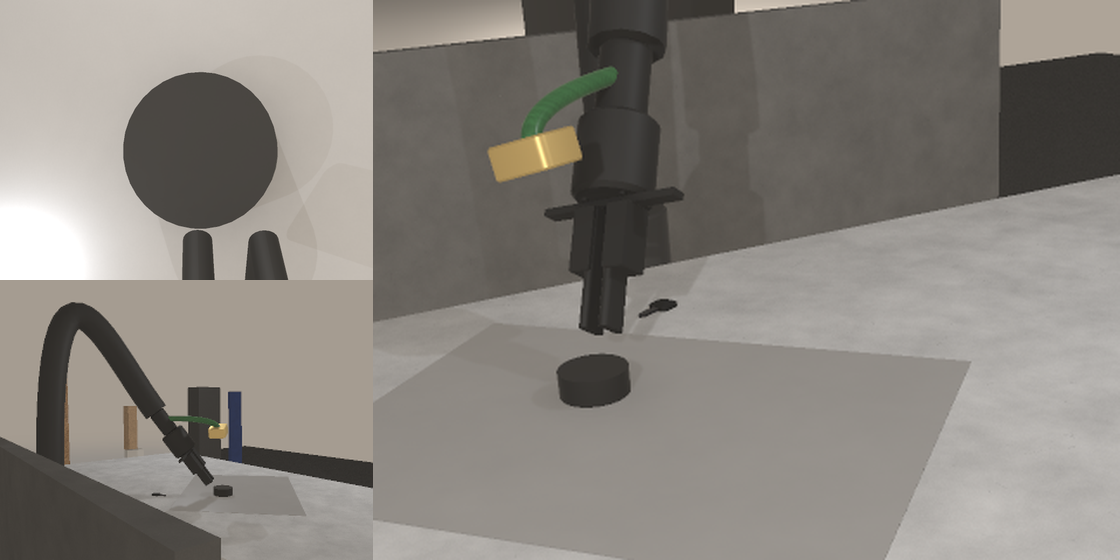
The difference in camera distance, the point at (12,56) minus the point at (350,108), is 2.8 cm.
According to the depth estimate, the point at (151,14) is 15.9 cm from the camera.
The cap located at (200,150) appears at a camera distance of 13.4 cm.
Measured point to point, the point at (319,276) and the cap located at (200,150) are 5.8 cm apart.
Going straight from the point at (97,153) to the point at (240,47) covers 6.5 cm.
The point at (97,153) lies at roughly 16.1 cm from the camera.
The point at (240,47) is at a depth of 15.1 cm.
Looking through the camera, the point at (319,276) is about 14.2 cm away.
